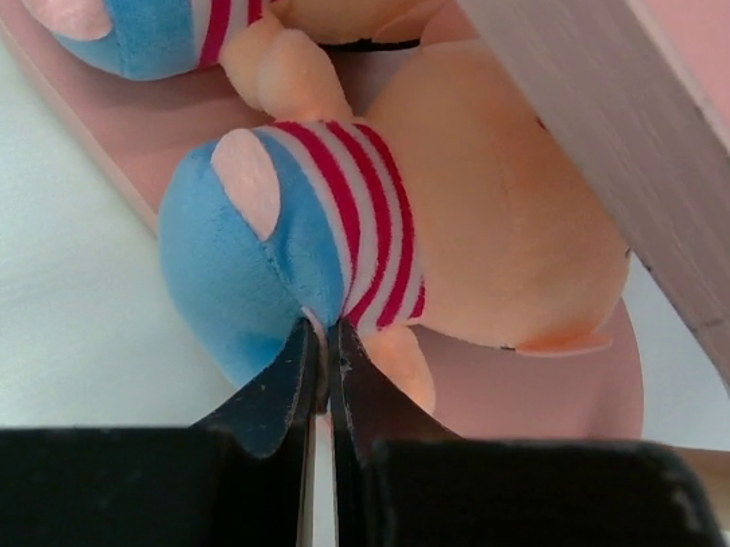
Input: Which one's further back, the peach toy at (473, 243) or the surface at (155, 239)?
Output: The surface at (155, 239).
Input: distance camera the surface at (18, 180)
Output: 18.7 centimetres.
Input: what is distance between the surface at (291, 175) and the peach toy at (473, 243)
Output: 5.5 centimetres.
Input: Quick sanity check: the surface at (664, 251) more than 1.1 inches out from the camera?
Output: Yes.
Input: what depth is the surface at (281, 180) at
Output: 13.9 centimetres.
